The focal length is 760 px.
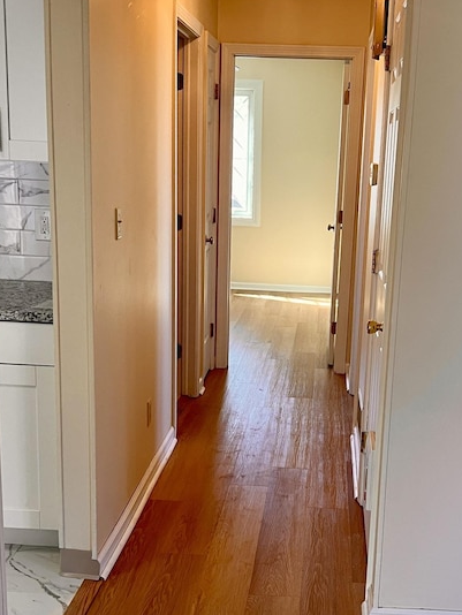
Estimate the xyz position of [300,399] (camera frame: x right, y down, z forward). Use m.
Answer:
(0.43, 0.57, 4.66)

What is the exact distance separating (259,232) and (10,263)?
5.35 meters

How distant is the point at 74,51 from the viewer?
232 cm

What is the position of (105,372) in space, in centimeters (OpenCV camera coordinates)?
(-43, 22, 262)

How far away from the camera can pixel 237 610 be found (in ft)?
7.93

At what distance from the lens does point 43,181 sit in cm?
303

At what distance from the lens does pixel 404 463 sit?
2.22m

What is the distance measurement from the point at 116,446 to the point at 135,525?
406 millimetres

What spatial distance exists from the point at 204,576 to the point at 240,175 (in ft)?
19.8

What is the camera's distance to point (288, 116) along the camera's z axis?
312 inches

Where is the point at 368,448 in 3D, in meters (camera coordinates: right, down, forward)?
(0.51, 0.53, 2.80)

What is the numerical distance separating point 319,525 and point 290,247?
17.8 ft

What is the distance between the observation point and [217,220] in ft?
16.4

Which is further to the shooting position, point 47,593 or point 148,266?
point 148,266

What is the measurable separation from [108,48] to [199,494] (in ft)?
5.98

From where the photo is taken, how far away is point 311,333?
21.2ft

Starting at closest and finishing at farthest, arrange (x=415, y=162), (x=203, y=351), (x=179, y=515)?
(x=415, y=162) → (x=179, y=515) → (x=203, y=351)

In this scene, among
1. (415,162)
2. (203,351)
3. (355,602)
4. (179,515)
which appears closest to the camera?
(415,162)

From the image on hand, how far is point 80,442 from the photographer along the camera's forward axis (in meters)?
2.53

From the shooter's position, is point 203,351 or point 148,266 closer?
point 148,266

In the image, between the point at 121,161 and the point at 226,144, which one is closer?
the point at 121,161

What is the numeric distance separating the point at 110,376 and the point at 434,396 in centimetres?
113

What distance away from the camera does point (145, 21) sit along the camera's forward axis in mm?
3026
